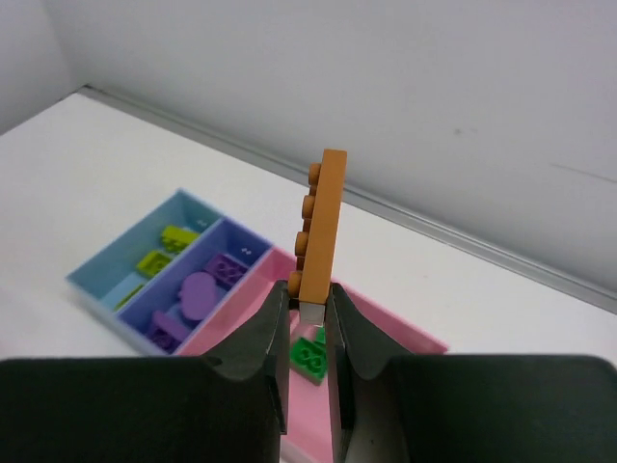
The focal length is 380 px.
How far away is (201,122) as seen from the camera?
71.5 centimetres

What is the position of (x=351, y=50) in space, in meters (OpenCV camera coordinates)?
(0.048, -0.251, 0.510)

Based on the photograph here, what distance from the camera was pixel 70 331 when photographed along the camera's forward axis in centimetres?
42.5

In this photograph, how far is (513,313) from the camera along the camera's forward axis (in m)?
0.517

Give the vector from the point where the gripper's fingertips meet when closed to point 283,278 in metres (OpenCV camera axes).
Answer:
(-0.037, 0.031, 0.325)

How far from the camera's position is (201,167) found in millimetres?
616

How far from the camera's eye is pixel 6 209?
51.6 cm

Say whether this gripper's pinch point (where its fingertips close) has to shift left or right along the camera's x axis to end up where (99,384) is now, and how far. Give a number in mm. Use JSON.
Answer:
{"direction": "left", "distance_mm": 16}

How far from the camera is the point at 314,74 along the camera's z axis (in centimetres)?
55.6

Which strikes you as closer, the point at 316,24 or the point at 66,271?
the point at 66,271

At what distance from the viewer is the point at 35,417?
0.031 m

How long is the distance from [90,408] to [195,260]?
438mm

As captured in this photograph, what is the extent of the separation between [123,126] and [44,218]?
22.0 cm

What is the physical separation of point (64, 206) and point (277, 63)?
0.372m

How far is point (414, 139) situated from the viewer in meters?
0.562

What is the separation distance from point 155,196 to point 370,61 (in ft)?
1.195

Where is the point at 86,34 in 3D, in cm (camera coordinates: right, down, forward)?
(-42.0, -37.0, 68.7)

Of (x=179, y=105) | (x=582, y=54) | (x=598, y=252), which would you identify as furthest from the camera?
(x=179, y=105)

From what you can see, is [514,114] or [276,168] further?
[276,168]

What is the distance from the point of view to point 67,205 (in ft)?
1.747

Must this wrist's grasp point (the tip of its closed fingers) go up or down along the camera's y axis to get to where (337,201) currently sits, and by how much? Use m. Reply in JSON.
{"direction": "up", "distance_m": 0.035}

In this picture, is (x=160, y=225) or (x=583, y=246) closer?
(x=160, y=225)

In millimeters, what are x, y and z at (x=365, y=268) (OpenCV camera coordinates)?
(70, 45, 532)

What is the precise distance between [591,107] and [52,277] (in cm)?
67.9

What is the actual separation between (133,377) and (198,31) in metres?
0.666

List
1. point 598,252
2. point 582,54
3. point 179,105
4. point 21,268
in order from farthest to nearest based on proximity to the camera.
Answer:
point 179,105, point 598,252, point 21,268, point 582,54

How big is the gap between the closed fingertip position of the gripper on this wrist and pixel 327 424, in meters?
0.304
